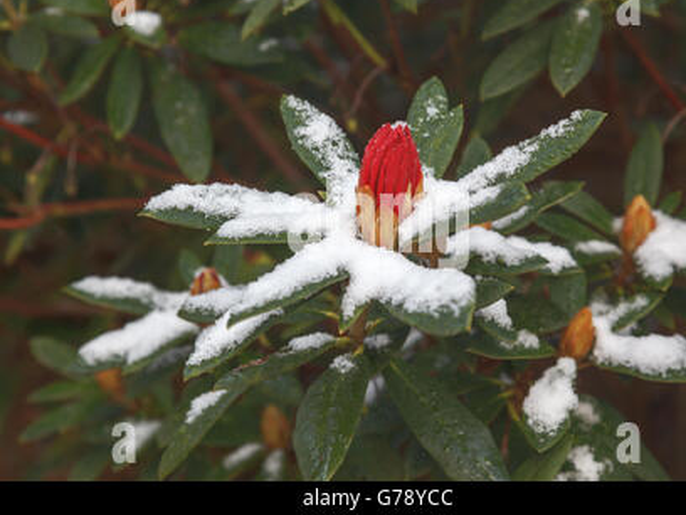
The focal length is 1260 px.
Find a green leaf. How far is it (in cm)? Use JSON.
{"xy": [330, 416], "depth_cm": 49.8}
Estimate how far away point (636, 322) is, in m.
0.57
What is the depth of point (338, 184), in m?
0.50
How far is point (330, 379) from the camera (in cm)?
51.4
